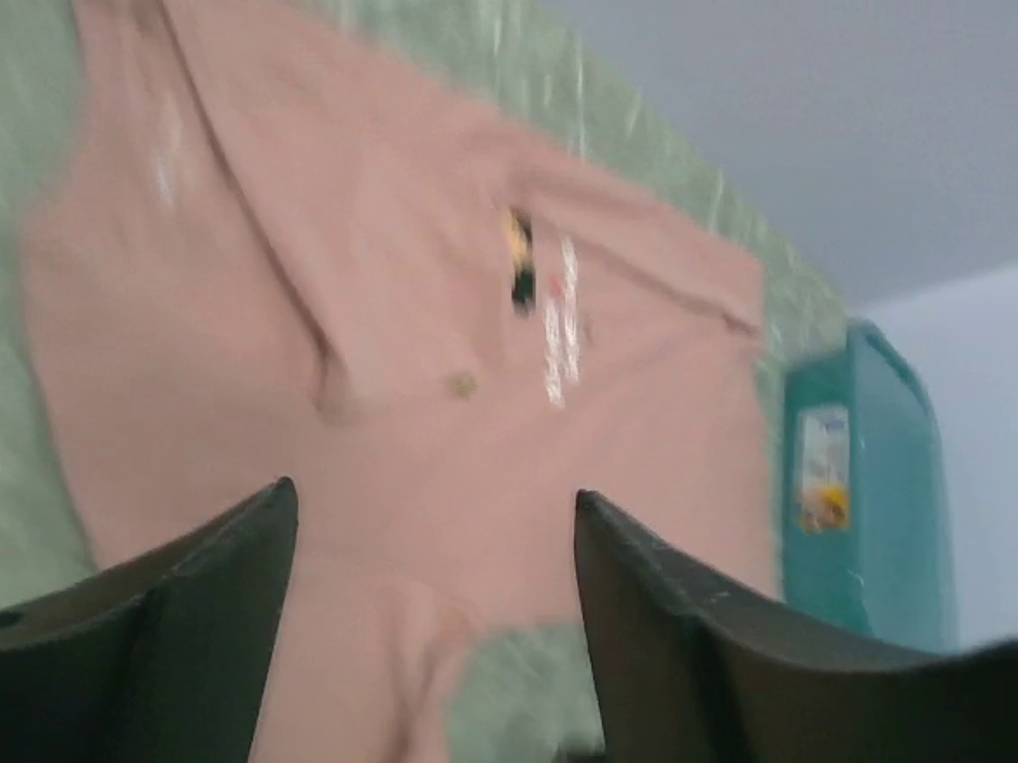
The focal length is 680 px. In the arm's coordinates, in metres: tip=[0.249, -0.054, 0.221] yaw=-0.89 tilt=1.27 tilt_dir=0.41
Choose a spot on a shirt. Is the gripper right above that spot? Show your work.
Shirt: at (378, 345)
Going straight down, the gripper lands at: (146, 557)
Gap right in the image ≈ 0.111 m
Gap up in the image ≈ 0.131 m
Image right, in the arm's axes = (cos(yaw), sin(yaw)) = (cos(-0.89), sin(-0.89)) = (0.629, -0.777)
Image up, in the arm's axes = (-sin(yaw), cos(yaw)) = (0.777, 0.629)
Move = gap right × image right + gap up × image up = 0.111 × (0.629, -0.777) + 0.131 × (0.777, 0.629) = (0.172, -0.004) m
Goal = tip + move = (0.249, -0.054) + (0.172, -0.004) = (0.421, -0.058) m
Length of the move = √(0.172² + (-0.004)²) = 0.172 m
Lined up (within 0.02 m)? 0.172 ≥ 0.02, so no
